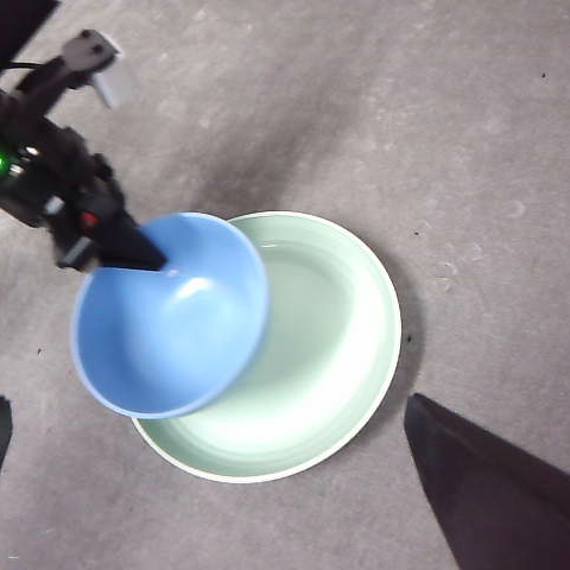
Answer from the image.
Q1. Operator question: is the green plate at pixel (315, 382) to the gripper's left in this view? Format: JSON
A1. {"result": false}

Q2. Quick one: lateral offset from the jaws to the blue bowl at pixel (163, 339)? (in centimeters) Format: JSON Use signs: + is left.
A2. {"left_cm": 3.3}

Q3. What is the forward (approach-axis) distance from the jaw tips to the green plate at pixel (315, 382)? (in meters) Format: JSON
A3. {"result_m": 0.203}

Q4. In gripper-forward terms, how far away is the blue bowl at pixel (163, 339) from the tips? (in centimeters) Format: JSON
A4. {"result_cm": 24.3}

